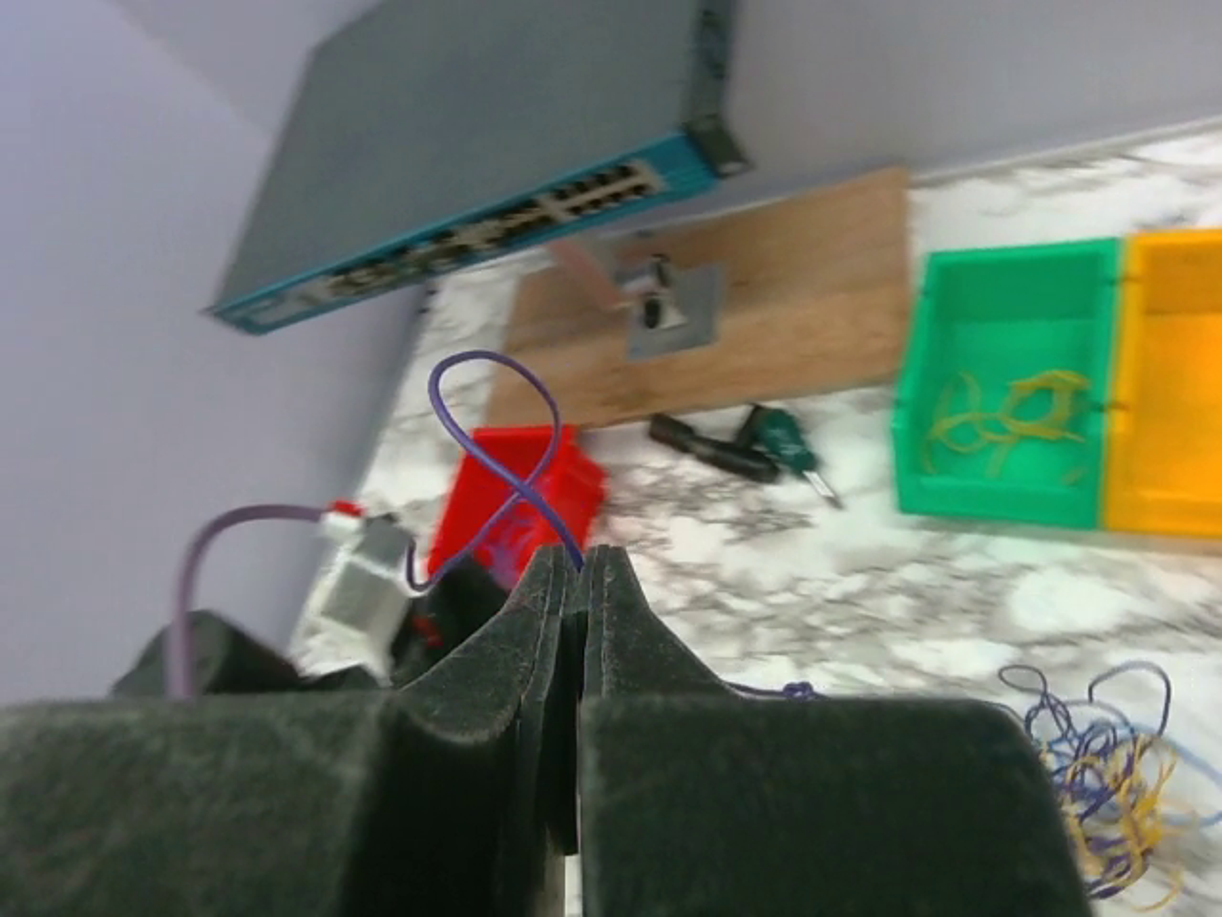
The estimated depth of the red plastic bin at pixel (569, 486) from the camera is 25.2 inches.
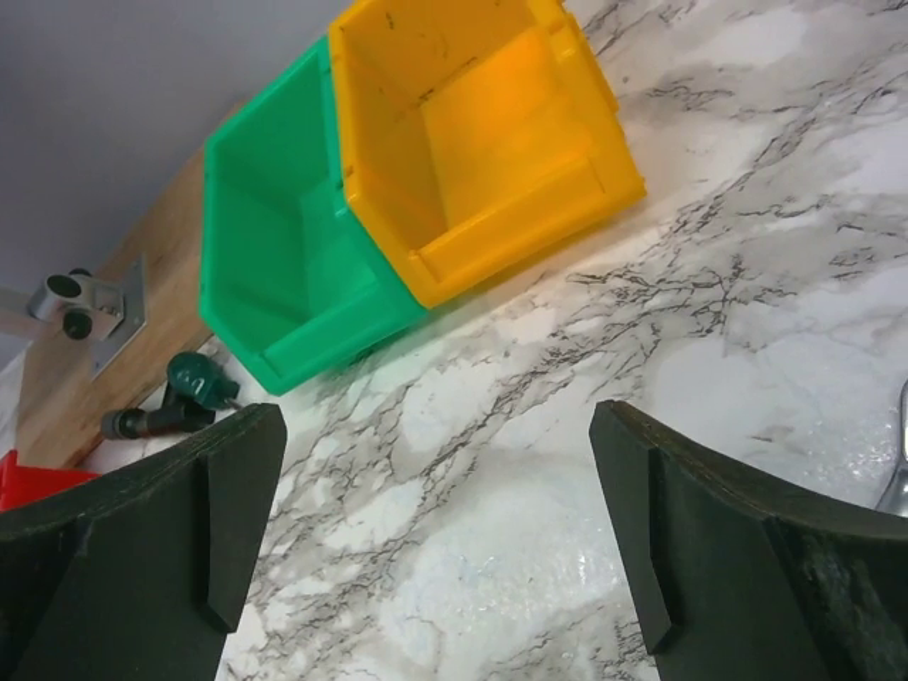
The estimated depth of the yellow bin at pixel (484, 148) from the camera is 13.0 inches.
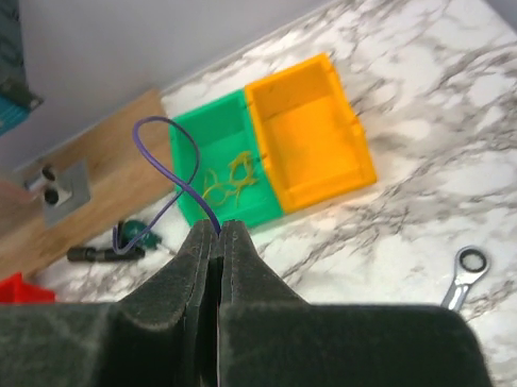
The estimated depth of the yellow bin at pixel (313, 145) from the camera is 22.9 inches.
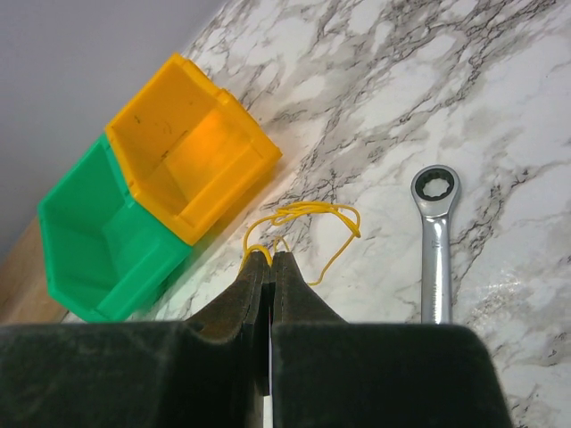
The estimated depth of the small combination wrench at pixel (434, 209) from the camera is 9.4 inches.
